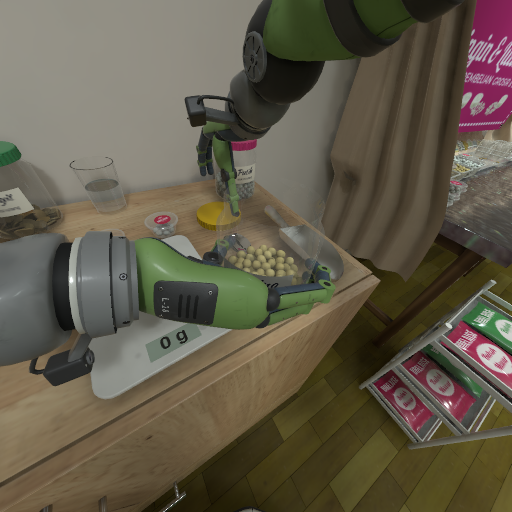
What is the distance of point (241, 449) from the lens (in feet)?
2.569

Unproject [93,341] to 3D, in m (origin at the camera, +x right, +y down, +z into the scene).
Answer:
(-0.189, 0.099, 0.241)

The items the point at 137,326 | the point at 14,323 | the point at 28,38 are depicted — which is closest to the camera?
the point at 14,323

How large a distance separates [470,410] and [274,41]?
43.72 inches

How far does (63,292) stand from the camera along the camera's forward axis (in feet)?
0.343

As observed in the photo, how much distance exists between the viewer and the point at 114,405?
0.214 meters

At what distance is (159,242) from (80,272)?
0.149ft

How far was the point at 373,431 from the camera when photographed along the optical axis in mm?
850

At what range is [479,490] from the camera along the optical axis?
75.0 centimetres

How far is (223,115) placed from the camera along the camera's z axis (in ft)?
0.789

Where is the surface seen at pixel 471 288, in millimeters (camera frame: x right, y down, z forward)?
(1531, 231, 1475)

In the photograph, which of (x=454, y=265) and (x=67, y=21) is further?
(x=454, y=265)

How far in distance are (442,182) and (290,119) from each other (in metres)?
0.467

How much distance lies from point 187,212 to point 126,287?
396 mm

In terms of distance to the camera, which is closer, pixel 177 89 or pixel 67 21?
pixel 67 21

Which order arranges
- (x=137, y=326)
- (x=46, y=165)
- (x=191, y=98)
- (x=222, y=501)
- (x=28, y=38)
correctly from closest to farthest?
(x=191, y=98) → (x=137, y=326) → (x=28, y=38) → (x=46, y=165) → (x=222, y=501)

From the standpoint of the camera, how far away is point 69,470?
0.596 feet

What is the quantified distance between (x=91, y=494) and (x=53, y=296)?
0.331m

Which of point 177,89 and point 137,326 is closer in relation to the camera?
point 137,326

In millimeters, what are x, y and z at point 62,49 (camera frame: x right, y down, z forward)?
(-327, -349, 351)

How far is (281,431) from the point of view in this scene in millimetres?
829

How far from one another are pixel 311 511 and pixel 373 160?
3.887 feet

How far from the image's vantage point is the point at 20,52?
33.2 centimetres
